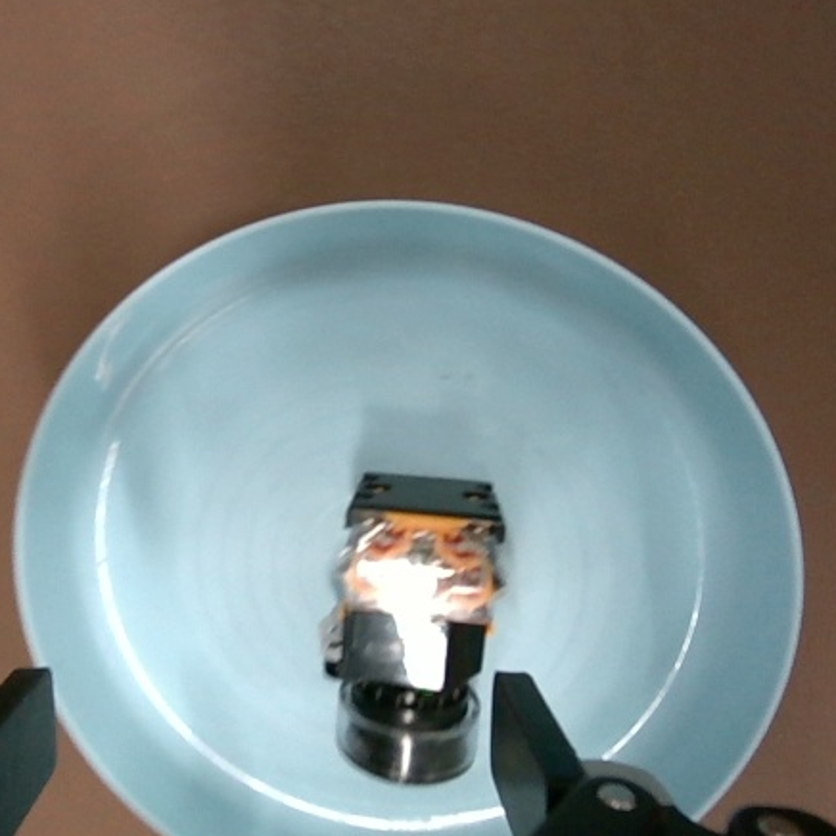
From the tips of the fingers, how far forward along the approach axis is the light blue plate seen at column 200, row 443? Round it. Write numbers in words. three centimetres
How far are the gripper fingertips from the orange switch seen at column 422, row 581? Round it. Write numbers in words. four centimetres
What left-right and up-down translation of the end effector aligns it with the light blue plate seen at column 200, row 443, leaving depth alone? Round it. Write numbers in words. left: two centimetres and up: six centimetres
